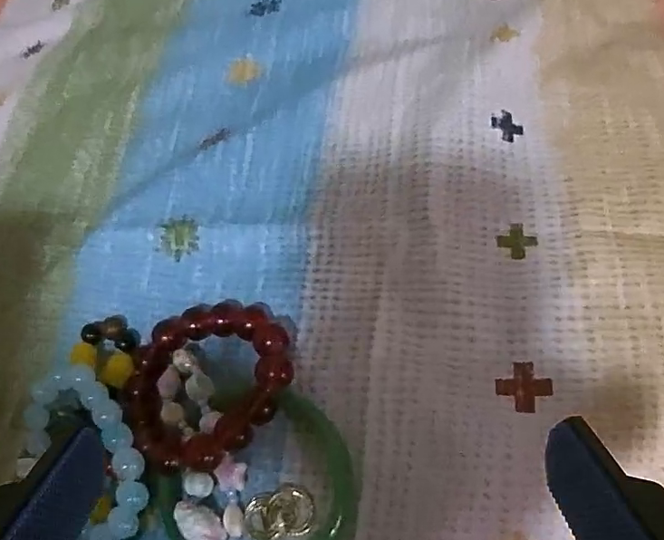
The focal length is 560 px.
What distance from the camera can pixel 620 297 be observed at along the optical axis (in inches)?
7.38

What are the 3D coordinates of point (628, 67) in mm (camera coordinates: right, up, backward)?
(151, 104, -242)

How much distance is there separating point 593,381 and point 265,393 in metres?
0.113

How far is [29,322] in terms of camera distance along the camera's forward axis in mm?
237

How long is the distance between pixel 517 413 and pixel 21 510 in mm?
153

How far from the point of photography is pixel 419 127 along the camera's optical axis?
239mm

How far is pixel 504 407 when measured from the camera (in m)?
0.179

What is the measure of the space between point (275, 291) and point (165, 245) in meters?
0.058

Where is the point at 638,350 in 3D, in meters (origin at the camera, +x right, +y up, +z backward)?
(0.109, -0.028, -0.177)

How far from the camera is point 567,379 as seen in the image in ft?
0.586

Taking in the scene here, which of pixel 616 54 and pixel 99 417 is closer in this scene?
pixel 99 417

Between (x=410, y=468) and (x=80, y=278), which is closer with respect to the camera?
(x=410, y=468)

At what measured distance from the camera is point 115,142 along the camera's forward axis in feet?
0.930

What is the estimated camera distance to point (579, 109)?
0.233m

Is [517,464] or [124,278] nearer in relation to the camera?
[517,464]

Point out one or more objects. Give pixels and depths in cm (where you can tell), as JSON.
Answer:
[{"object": "red bracelet", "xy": [237, 375]}, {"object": "striped cloth", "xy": [609, 139], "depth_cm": 22.2}, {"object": "green bangle", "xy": [336, 524]}]

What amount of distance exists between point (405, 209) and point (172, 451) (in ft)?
0.422

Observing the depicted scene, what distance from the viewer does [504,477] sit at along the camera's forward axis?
167mm
